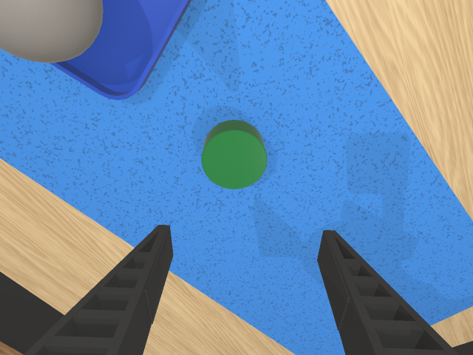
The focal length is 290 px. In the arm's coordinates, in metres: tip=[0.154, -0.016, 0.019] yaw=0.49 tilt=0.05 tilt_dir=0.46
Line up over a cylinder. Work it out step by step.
Cylinder: pixel (233, 154)
Where the gripper would land: (240, 161)
Offset right in the picture ≈ -0.004 m
Offset up in the picture ≈ 0.003 m
Picture right, in the arm's axes = (cos(yaw), sin(yaw)) = (cos(0.49), sin(0.49)) = (0.882, 0.471)
Picture up, in the arm's axes = (-sin(yaw), cos(yaw)) = (-0.471, 0.882)
Move = offset right * picture right + offset up * picture up = -0.004 * (0.882, 0.471) + 0.003 * (-0.471, 0.882) = (-0.005, 0.001) m
Target = tip + move = (0.154, -0.016) + (-0.005, 0.001) = (0.149, -0.015) m
Length of the move = sqrt((-0.005)^2 + 0.001^2) = 0.005 m
Lined up already (within 0.02 m)? 0.005 < 0.02, so yes
